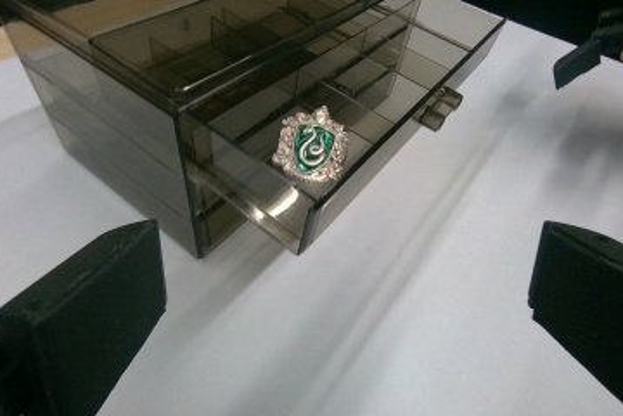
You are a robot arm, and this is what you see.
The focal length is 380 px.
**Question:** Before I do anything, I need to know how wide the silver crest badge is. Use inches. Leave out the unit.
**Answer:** 1.2

